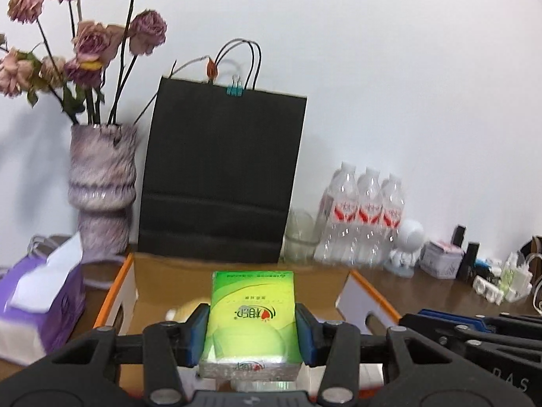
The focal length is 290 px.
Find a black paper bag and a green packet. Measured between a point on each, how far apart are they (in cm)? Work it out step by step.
Black paper bag: pixel (218, 180), depth: about 48.5 cm
Green packet: pixel (251, 341), depth: about 13.3 cm
Offset across the image: about 15.6 cm
Depth offset = 48.5 - 13.3 = 35.2 cm
Total distance = sqrt(offset across the image^2 + depth offset^2) = sqrt(15.6^2 + 35.2^2) = 38.5 cm
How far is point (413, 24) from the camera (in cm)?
50.6
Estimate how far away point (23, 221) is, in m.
0.556
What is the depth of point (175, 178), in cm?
47.1
